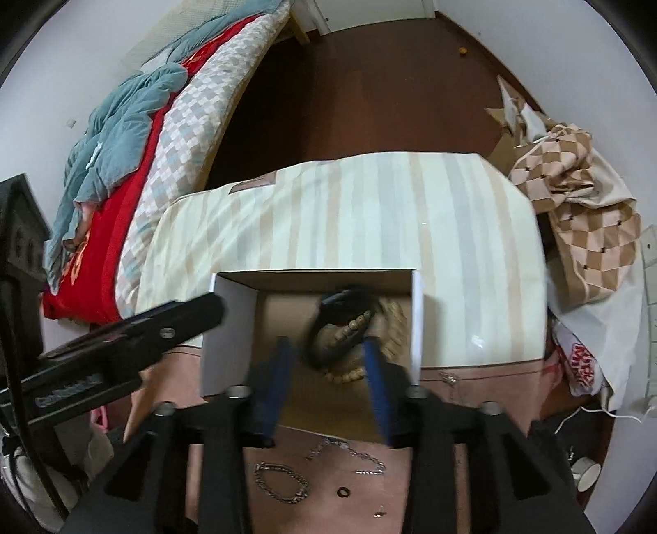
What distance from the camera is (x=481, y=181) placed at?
0.212m

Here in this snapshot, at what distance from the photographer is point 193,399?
27.9 cm

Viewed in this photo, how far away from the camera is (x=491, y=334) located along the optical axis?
0.613 feet

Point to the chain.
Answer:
[281,483]

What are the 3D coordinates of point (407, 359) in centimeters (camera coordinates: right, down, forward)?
(7.0, 7.0, 20.6)

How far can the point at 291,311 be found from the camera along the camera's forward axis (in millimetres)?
259

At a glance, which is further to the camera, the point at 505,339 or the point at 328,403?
the point at 328,403

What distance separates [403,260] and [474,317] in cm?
8.7

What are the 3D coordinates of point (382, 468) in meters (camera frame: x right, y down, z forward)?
(0.053, 0.180, 0.187)

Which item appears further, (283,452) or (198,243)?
(198,243)

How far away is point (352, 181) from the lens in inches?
10.82

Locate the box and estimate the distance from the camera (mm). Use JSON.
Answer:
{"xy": [230, 328], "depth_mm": 234}

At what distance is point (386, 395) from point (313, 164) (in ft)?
0.953

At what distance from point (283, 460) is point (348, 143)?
38.23 inches

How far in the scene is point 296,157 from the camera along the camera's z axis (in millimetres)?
935

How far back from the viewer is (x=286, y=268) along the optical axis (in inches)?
10.92

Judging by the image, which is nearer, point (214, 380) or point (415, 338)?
point (415, 338)

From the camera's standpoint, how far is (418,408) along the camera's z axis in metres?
0.071

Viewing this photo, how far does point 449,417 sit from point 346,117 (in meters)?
1.115
